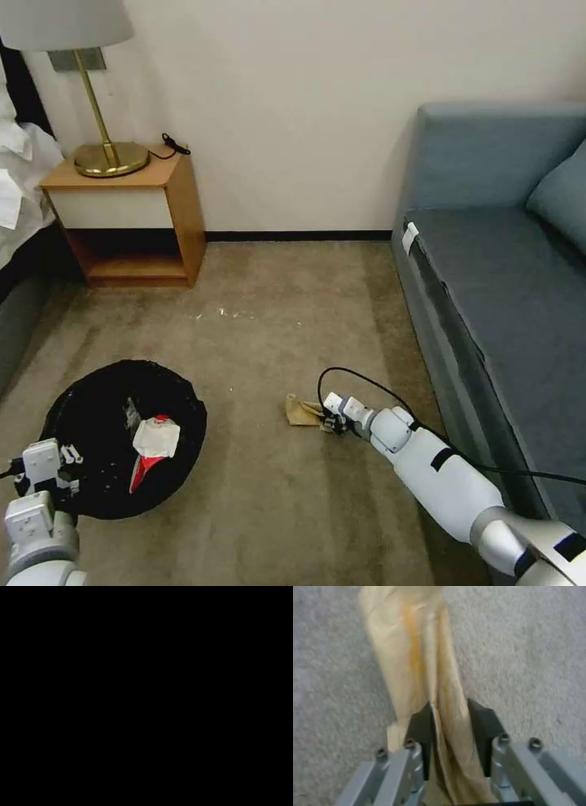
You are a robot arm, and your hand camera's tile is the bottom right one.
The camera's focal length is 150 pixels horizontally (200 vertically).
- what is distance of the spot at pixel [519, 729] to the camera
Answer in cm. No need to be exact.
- 17 cm
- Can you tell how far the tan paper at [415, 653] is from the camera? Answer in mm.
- 137 mm
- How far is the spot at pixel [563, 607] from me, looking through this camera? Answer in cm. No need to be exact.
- 29 cm
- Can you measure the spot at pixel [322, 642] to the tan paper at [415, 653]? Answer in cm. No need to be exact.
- 8 cm
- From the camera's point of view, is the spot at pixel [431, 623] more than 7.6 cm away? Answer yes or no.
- yes
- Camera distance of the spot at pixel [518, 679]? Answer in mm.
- 194 mm
